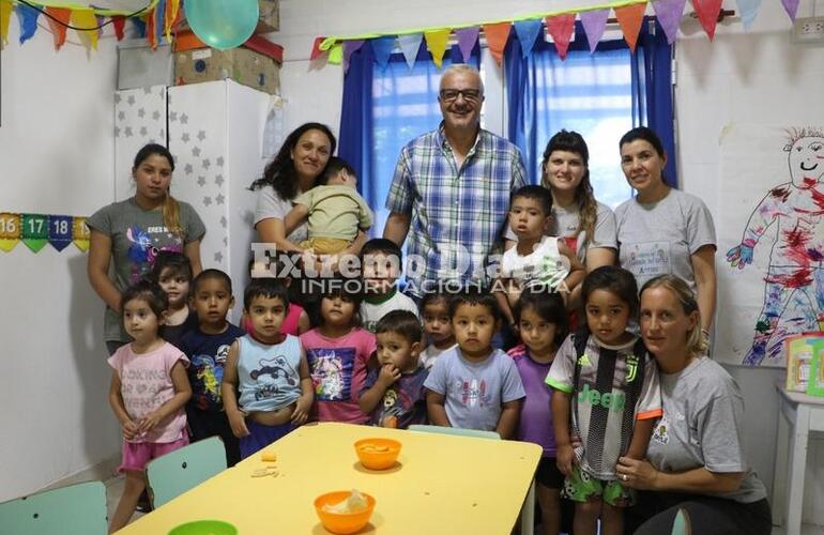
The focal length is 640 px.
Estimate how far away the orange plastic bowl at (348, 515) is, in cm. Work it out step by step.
Edge pixels: (314, 506), (375, 506)
Physical size ≈ 11.6 cm
Apparent size = 375 − 314 = 61 px
Depth = focal length × physical size ÷ apparent size = 640 × 11.6 ÷ 61 = 121.7 cm
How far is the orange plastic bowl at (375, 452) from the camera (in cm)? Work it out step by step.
Edge pixels: (354, 450), (401, 450)
Physical size ≈ 11.4 cm
Apparent size = 401 − 354 = 47 px
Depth = focal length × physical size ÷ apparent size = 640 × 11.4 ÷ 47 = 155.2 cm
